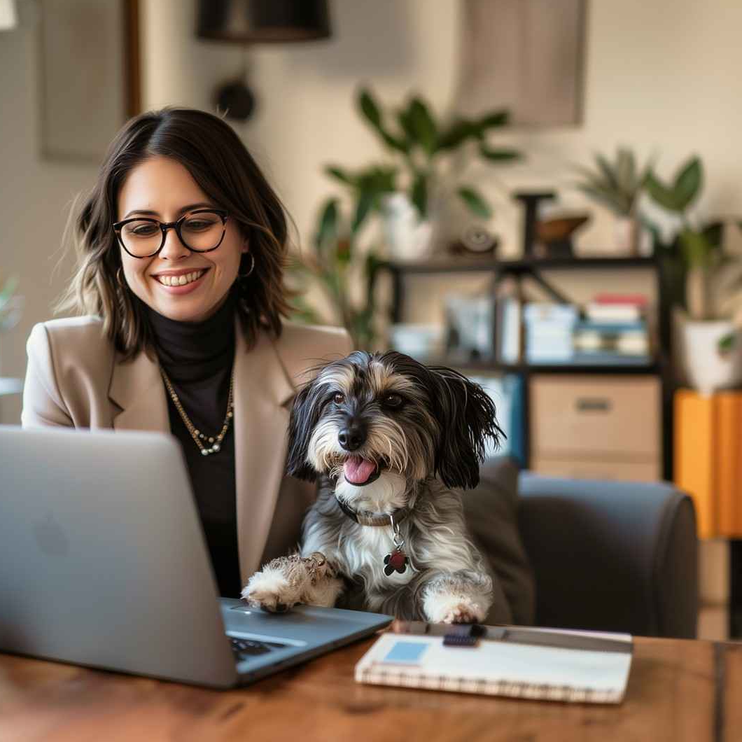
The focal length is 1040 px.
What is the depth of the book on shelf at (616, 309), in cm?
418.8
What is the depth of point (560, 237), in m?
4.312
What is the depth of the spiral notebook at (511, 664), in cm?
96.2
